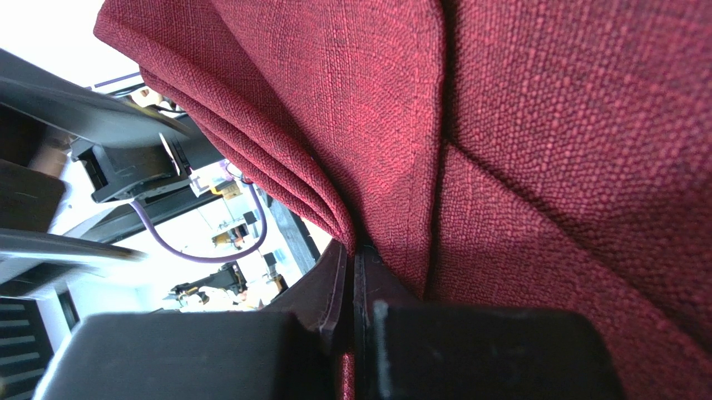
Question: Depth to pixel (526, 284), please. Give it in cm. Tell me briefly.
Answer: I'd estimate 8.0 cm.

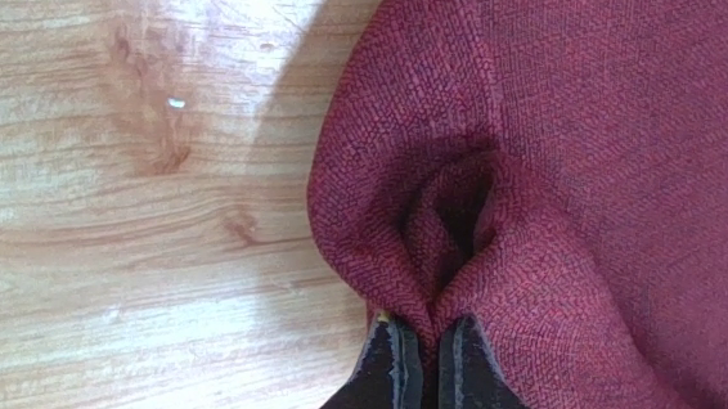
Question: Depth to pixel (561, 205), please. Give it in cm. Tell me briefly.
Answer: I'd estimate 17.6 cm.

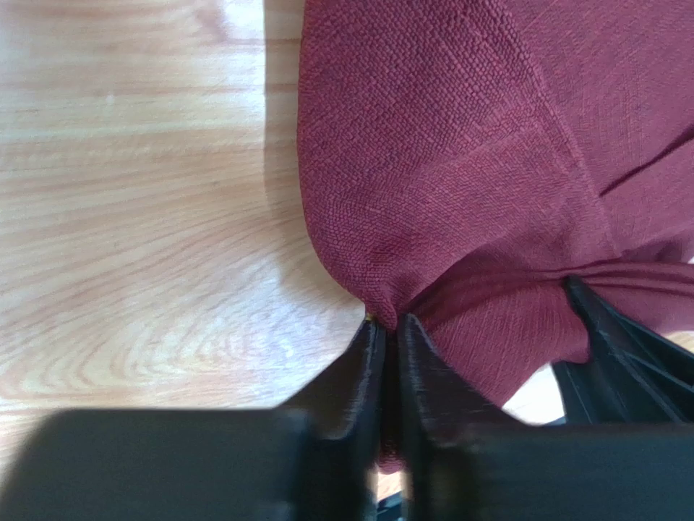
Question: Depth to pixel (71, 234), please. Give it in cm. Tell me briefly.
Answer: I'd estimate 11.0 cm.

